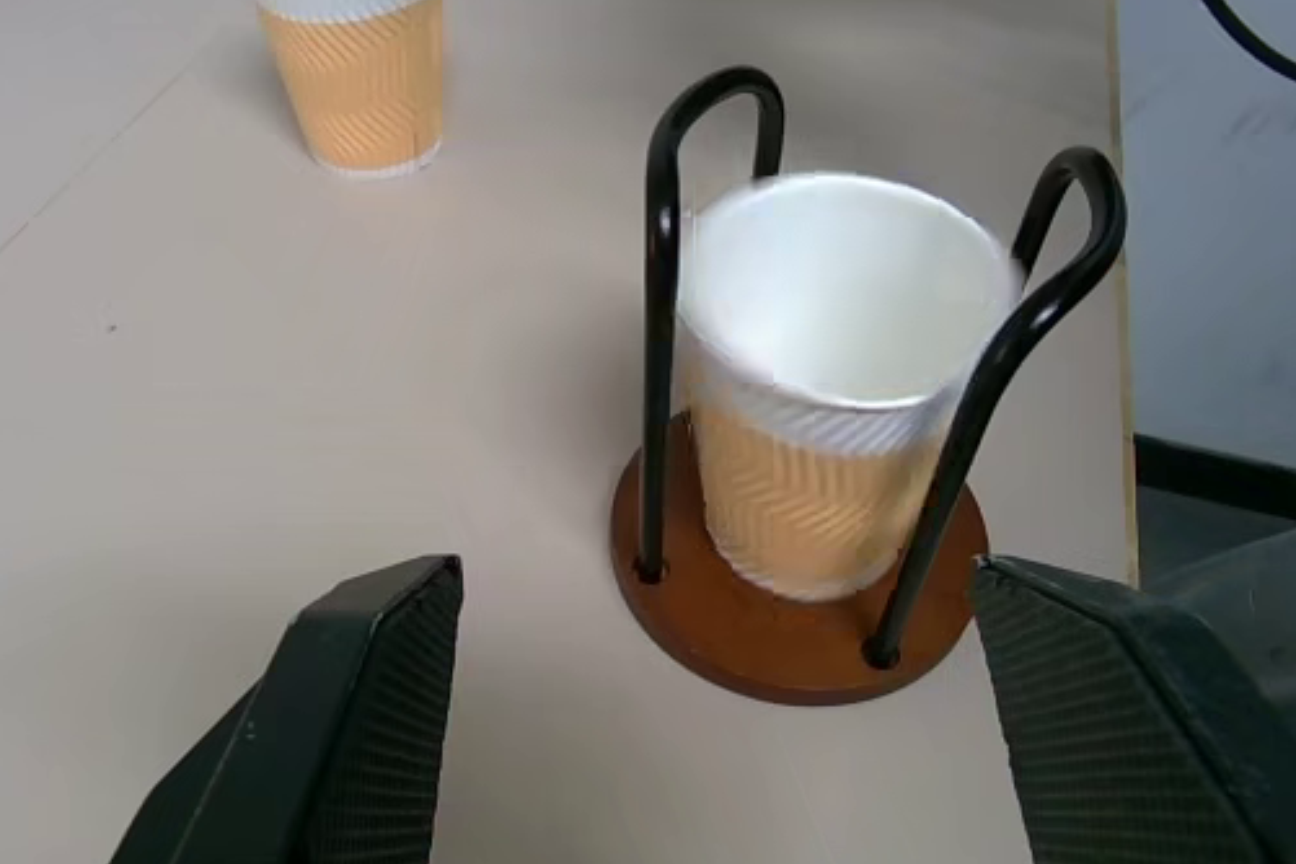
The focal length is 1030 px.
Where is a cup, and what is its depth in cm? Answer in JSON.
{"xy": [334, 40], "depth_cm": 34.3}
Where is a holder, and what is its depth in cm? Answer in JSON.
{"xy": [754, 642], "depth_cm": 26.5}
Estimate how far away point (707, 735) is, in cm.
26.2
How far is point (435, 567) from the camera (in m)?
0.10
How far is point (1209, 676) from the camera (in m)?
0.07
